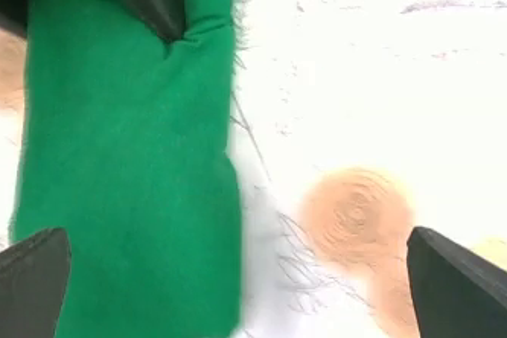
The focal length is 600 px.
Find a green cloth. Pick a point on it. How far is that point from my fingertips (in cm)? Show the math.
Where the fingertips would meet: pixel (237, 242), depth ≈ 14.9 cm
Green cloth: pixel (125, 166), depth ≈ 21.3 cm
Forward = object depth − fingertip depth = 21.3 − 14.9 = 6.4 cm
Right of the fingertips ≈ -4.0 cm
Down from the fingertips ≈ -1.9 cm
Straight-line distance = √(forward² + right² + down²) = √(6.4² + (-4.0)² + (-1.9)²) = 7.8 cm
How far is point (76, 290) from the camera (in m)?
0.219
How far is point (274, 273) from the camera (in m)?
0.249
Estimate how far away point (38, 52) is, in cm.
21.0
